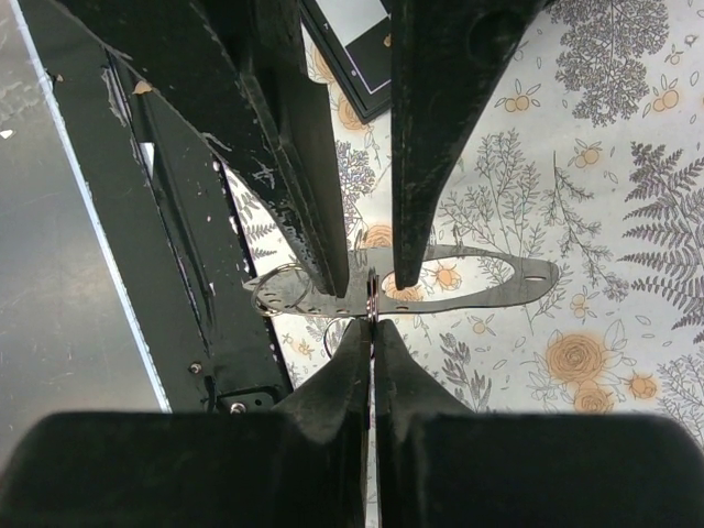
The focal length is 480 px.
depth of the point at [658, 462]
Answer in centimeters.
~3.0 centimeters
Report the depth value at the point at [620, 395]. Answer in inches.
~14.1 inches
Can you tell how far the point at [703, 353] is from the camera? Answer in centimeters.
~33.9 centimeters
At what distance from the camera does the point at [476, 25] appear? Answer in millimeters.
~65 millimeters
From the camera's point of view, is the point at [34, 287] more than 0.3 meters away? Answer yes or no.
Yes
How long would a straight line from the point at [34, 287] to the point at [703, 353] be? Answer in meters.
~0.568 meters
